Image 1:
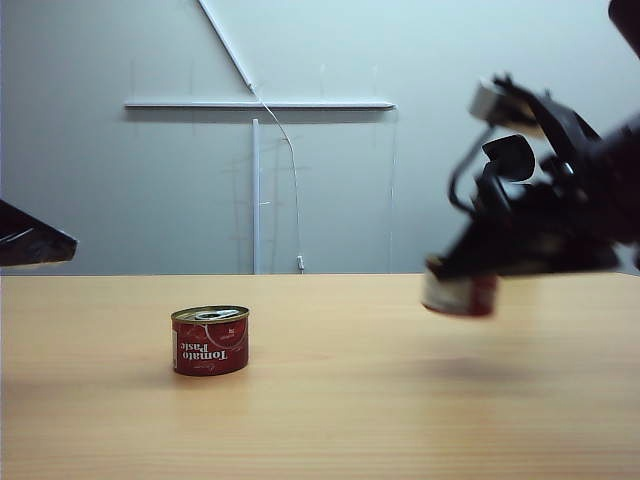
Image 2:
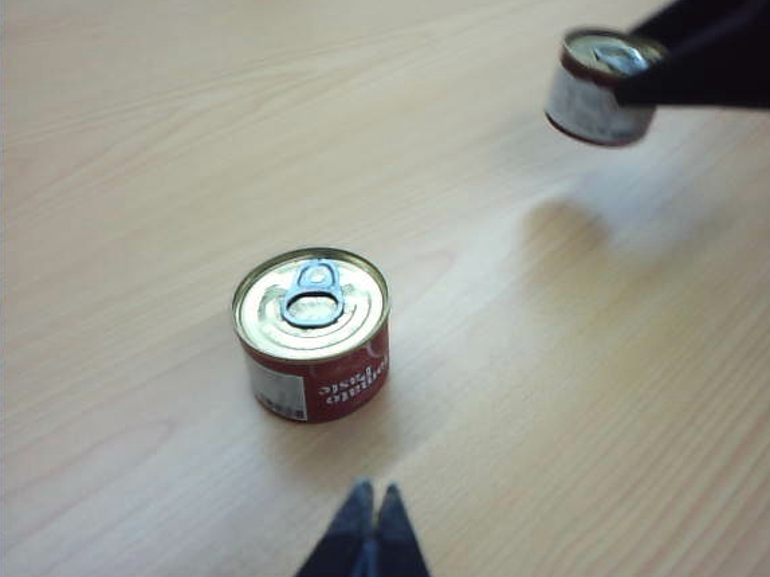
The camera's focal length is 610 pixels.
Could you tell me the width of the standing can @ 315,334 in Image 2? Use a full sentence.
The standing can @ 315,334 in Image 2 is roughly 5.1 cm across.
